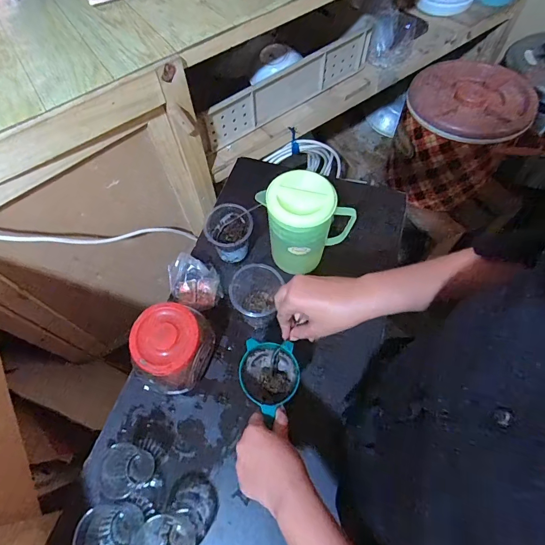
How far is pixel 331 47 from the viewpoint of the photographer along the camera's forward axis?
2.876 ft

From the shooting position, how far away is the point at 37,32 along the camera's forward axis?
0.638m

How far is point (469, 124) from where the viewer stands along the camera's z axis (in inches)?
33.63

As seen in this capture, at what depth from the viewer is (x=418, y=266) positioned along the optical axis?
17.95 inches

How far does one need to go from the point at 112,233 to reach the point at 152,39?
0.463 metres

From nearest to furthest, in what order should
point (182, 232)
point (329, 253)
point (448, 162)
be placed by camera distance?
point (329, 253), point (448, 162), point (182, 232)

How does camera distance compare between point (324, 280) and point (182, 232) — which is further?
point (182, 232)

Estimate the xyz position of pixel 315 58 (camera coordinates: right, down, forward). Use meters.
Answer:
(0.110, -0.551, 0.882)

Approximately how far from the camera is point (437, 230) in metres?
1.088

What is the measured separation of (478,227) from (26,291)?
1250 mm

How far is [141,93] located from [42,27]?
1.030 feet

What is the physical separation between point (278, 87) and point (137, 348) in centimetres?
69.9

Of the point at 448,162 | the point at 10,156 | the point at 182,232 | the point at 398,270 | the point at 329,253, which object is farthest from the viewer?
the point at 182,232

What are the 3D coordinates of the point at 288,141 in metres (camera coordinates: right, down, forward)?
(0.041, -0.359, 0.958)

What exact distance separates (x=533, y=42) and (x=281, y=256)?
3.468ft

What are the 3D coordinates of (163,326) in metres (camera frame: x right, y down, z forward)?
(-0.166, 0.078, 0.556)

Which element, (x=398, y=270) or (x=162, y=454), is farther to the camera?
(x=162, y=454)

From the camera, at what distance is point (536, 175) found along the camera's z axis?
3.768 feet

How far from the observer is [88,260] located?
0.901m

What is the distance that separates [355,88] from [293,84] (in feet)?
0.755

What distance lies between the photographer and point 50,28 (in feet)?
2.105

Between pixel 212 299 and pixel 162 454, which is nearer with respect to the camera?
pixel 162 454

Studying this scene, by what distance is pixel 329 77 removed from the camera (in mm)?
963
